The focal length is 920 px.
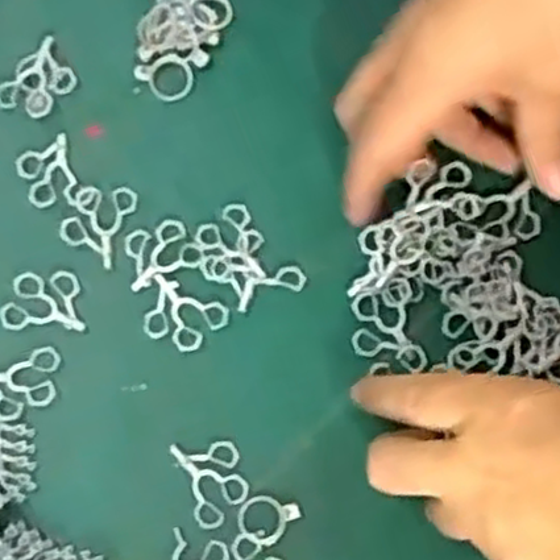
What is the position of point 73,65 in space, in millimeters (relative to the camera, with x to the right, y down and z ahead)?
(-90, -93, 415)

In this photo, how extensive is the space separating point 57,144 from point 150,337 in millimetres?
95

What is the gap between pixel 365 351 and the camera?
380 mm

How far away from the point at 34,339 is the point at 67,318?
1.6 cm

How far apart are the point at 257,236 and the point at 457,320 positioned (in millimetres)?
91

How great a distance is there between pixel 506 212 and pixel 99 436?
0.194 metres

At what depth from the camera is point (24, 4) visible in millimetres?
425

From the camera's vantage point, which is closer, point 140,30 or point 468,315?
point 468,315

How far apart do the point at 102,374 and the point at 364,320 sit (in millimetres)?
111

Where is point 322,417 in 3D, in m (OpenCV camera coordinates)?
(0.017, 0.056, 0.376)

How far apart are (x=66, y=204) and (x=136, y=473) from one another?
0.118 metres

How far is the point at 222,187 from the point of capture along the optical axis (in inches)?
15.76

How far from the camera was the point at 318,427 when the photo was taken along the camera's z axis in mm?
374

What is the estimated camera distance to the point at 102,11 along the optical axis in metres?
0.423

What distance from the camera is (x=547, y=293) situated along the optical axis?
0.390 m

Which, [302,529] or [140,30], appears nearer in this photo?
[302,529]

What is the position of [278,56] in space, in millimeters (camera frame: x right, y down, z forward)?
(-1, -97, 414)

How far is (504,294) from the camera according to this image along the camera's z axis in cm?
37.4

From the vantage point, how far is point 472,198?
392 mm

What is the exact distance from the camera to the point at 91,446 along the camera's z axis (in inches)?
14.67
